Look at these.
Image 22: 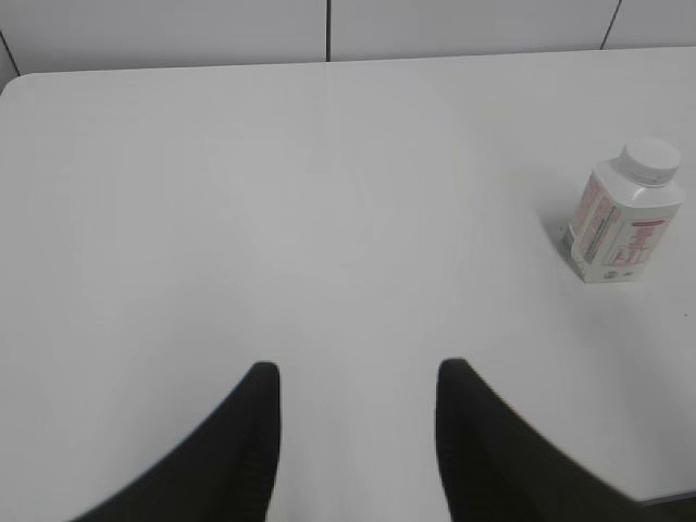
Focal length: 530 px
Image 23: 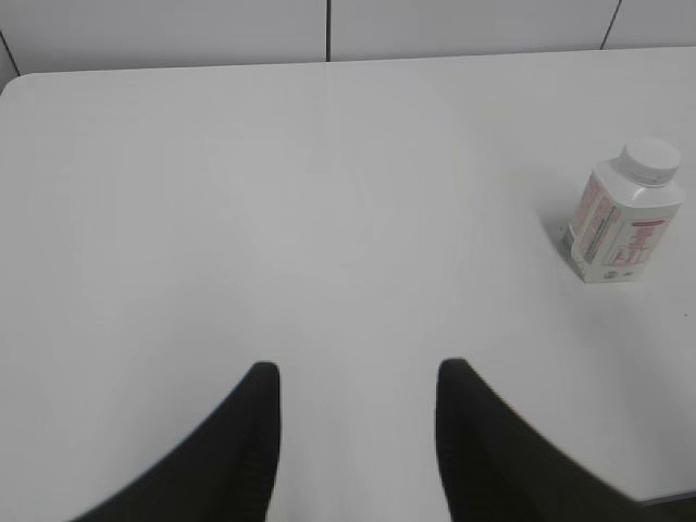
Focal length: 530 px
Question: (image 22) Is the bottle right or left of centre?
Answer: right

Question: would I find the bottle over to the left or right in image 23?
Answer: right

